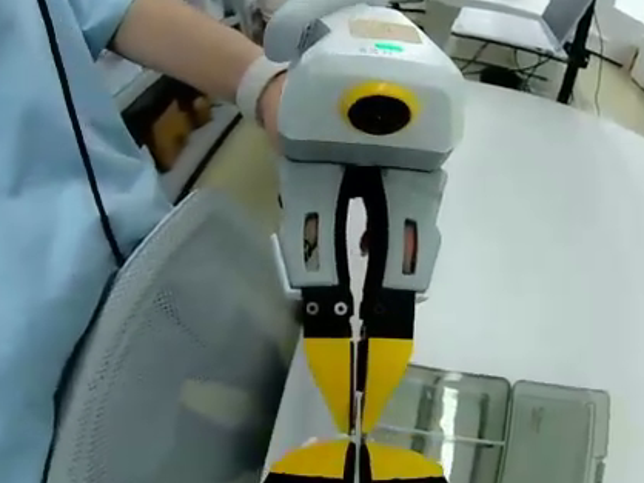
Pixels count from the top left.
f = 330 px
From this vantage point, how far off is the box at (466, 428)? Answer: Somewhere near 9.1 inches.
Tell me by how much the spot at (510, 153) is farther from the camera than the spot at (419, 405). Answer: Depth difference is 7.3 inches.
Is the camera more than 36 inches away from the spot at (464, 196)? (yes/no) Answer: No
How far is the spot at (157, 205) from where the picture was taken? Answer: Roughly 9.8 inches.
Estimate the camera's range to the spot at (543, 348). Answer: It's 10.2 inches away.
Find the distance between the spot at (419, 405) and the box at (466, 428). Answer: approx 1.9 inches
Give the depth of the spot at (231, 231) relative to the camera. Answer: Close to 10.8 inches.
